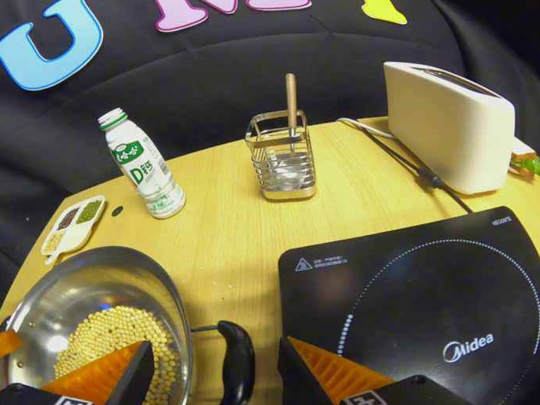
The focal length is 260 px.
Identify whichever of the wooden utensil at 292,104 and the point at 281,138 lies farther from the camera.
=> The wooden utensil at 292,104
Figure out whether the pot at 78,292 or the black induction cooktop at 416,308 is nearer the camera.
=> The black induction cooktop
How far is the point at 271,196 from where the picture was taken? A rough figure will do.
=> 345 mm
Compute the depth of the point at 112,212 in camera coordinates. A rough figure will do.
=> 436 mm
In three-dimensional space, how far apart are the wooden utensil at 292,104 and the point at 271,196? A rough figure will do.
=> 160 mm
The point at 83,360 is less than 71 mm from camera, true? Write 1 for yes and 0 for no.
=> 0
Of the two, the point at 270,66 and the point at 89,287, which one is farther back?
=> The point at 270,66
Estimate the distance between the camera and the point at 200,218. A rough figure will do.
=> 359 mm
